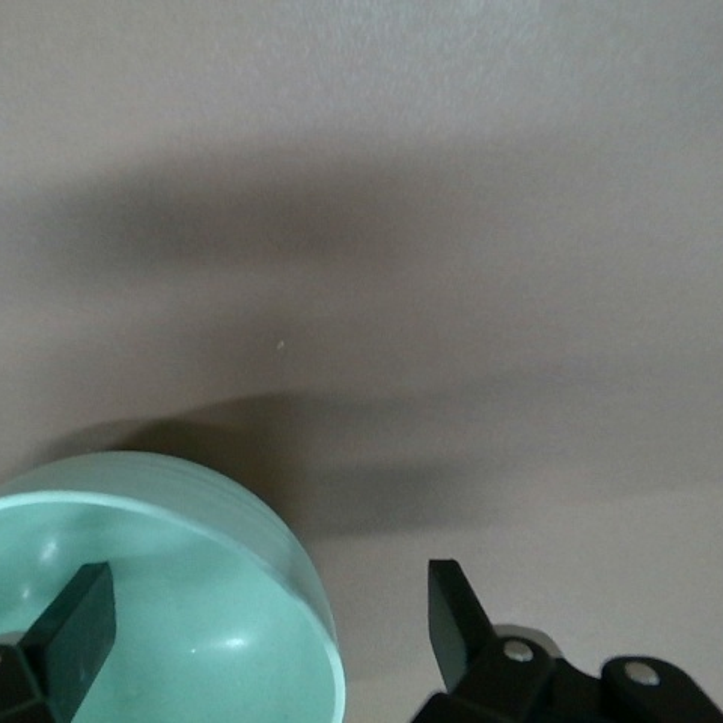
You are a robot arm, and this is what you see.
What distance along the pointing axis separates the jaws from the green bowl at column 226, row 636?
5.0 cm.
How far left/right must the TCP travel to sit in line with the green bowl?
Left by 2.0 cm.
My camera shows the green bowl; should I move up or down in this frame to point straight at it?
Down.
